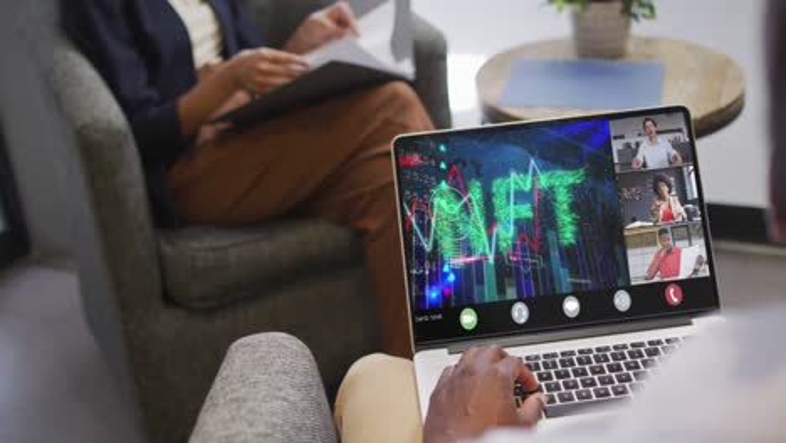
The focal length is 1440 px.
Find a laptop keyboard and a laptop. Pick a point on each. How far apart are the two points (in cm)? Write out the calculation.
Laptop keyboard: at (595, 375), depth ≈ 164.9 cm
Laptop: at (558, 252), depth ≈ 171.8 cm
Gap across the image ≈ 14.4 cm
Depth gap = 171.8 - 164.9 = 6.9 cm
Distance = sqrt(gap across the image^2 + depth gap^2) = sqrt(14.4^2 + 6.9^2) = 16.0 cm
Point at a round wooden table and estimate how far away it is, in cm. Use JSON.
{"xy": [681, 81], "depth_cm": 241.3}
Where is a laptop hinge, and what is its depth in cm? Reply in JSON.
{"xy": [571, 334], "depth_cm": 170.6}
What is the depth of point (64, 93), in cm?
225.2
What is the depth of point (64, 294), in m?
2.945
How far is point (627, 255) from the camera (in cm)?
171.2
